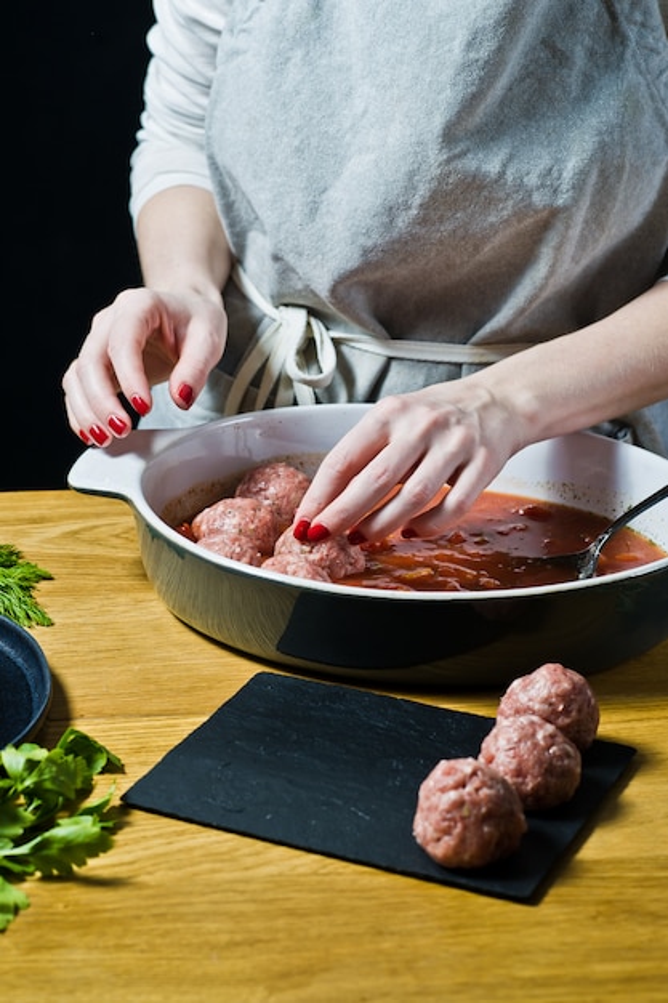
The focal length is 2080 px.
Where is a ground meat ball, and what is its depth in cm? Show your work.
Pixel: (468, 814)
Edges: (422, 784), (516, 848)
Apparent size = sqrt((516 - 422)**2 + (848 - 784)**2) = 114 px
Actual size ~ 4.8 cm
Depth = focal length * actual size / apparent size = 2080 * 4.8 / 114 = 87.6 cm
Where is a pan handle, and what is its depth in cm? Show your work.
Pixel: (120, 463)
Edges: (74, 489), (191, 430)
Apparent size = sqrt((191 - 74)**2 + (489 - 430)**2) = 131 px
Actual size ~ 7.0 cm
Depth = focal length * actual size / apparent size = 2080 * 7.0 / 131 = 111.1 cm
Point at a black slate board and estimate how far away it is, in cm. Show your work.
Pixel: (354, 779)
Edges: (167, 755), (590, 817)
Apparent size = sqrt((590 - 167)**2 + (817 - 755)**2) = 428 px
Actual size ~ 19.1 cm
Depth = focal length * actual size / apparent size = 2080 * 19.1 / 428 = 92.8 cm
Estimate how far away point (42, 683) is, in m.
0.983
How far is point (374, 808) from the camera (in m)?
0.908
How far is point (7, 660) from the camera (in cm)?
101.1
